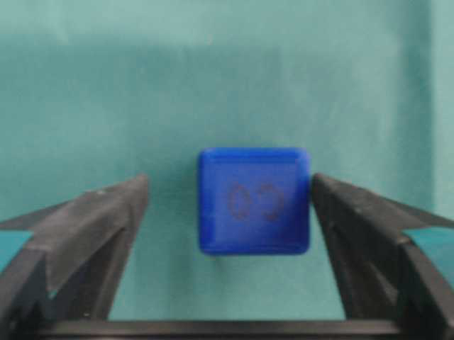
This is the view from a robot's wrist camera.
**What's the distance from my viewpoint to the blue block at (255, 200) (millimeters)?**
Approx. 153 mm

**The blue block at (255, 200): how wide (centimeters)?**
Approx. 3.8 cm

